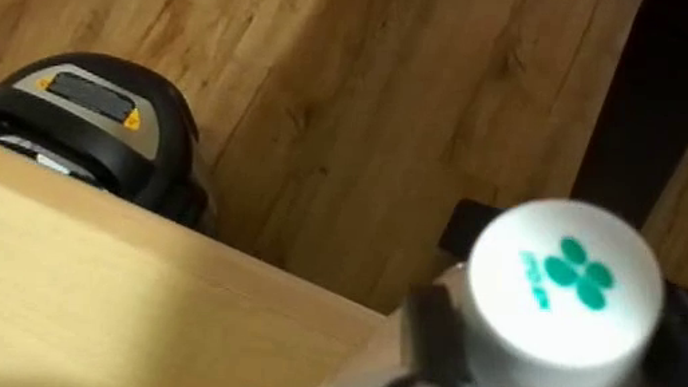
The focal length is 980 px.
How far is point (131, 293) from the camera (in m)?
0.529
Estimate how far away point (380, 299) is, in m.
1.339
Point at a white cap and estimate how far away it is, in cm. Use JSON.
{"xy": [561, 276], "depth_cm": 15.4}
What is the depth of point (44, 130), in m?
1.133
